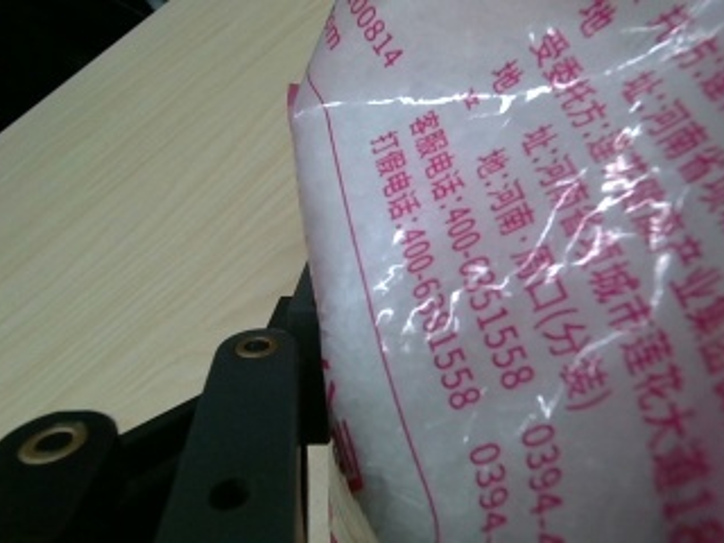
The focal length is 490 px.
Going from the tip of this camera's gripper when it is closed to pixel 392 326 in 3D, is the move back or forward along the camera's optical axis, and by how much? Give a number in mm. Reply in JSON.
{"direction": "back", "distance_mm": 32}

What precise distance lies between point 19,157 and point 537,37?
414 mm

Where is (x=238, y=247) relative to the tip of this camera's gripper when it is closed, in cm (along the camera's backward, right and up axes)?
(-12.0, -6.8, 0.6)

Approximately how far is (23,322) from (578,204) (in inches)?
11.31

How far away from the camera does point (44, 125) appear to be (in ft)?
1.293

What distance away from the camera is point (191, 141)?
0.292 meters

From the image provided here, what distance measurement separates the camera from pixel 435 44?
0.301 feet

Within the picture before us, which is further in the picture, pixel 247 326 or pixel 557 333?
pixel 247 326

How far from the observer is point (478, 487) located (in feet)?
0.207

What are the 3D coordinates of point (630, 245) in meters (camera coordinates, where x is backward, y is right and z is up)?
(-0.067, 0.038, 0.004)

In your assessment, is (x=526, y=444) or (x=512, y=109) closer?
(x=526, y=444)

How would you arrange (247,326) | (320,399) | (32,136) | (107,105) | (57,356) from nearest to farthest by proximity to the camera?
(320,399), (247,326), (57,356), (107,105), (32,136)

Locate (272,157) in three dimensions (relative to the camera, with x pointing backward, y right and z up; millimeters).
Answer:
(-251, -44, 57)

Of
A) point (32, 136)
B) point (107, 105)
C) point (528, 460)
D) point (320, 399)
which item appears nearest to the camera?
point (528, 460)

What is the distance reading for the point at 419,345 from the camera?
73mm

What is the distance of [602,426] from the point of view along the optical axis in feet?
0.192

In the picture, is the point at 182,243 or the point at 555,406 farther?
the point at 182,243

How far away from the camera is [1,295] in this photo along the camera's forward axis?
0.291m

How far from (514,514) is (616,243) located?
40 mm

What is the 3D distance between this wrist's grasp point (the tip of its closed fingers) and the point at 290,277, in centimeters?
10.6

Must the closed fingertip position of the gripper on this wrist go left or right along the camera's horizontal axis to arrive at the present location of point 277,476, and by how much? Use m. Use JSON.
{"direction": "left", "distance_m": 0.022}

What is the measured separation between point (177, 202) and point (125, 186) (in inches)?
2.06

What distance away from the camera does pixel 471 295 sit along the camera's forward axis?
0.073 metres

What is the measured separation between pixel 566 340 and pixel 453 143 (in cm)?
4.0

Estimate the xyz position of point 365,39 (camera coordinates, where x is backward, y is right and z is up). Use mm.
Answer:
(-98, 1, 46)

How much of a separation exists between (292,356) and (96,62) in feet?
1.463

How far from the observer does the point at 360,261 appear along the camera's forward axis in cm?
8.2
